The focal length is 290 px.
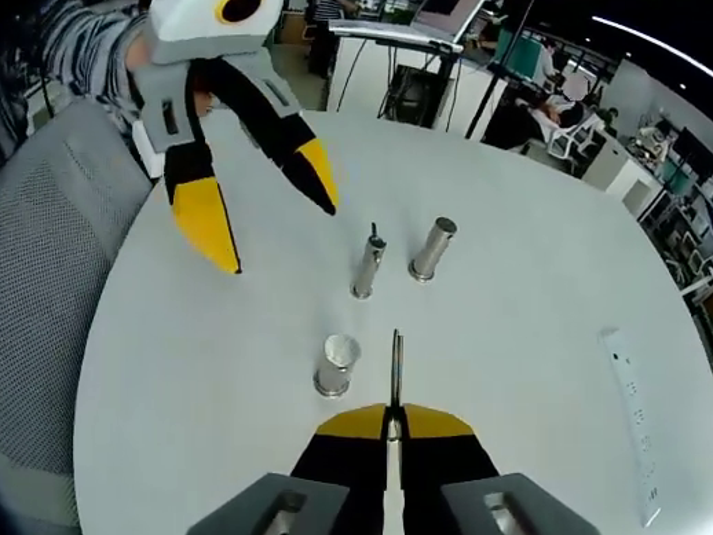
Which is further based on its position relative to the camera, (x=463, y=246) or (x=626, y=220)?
(x=626, y=220)

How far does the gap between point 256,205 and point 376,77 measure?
187.9cm

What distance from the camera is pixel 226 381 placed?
184 mm

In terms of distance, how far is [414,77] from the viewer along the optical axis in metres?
2.122

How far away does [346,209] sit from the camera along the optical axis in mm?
318

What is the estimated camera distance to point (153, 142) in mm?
105

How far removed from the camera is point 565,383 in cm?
22.7

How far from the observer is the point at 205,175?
0.123 meters

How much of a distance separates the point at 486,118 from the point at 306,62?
2.873m

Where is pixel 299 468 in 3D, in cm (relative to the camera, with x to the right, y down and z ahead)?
(-1.6, 5.3, 6.4)

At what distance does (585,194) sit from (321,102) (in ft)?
7.894

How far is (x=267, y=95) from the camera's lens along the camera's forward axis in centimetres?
15.5

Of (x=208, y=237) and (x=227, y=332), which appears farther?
(x=227, y=332)

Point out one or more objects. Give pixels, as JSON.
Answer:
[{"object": "cotter pin", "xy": [395, 361]}]

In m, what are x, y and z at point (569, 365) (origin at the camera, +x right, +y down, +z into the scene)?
(0.228, 0.105, 0.241)

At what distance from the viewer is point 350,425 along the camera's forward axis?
89 mm

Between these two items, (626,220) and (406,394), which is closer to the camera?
(406,394)

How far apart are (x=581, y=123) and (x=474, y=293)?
2.653m
